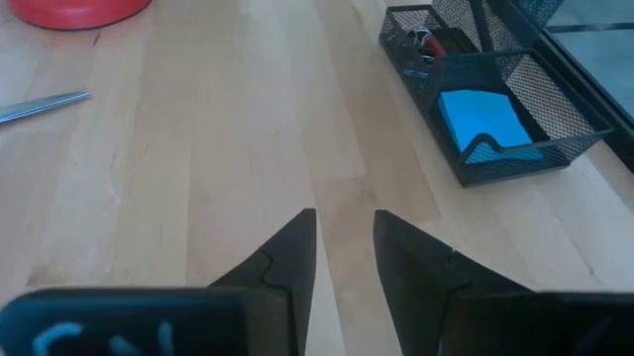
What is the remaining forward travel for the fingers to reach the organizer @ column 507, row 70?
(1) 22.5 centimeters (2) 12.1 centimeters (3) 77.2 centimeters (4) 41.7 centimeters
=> 1
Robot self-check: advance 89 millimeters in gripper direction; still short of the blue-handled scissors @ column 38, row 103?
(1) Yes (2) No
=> 1
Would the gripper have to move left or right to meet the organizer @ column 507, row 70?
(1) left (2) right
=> 2
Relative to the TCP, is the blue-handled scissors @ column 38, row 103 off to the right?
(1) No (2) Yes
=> 1
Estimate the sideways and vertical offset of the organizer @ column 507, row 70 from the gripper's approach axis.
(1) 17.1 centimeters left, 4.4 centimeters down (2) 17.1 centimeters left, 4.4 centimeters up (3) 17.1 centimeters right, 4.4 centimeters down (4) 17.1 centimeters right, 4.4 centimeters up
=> 4
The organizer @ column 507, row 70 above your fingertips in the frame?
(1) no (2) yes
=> 2
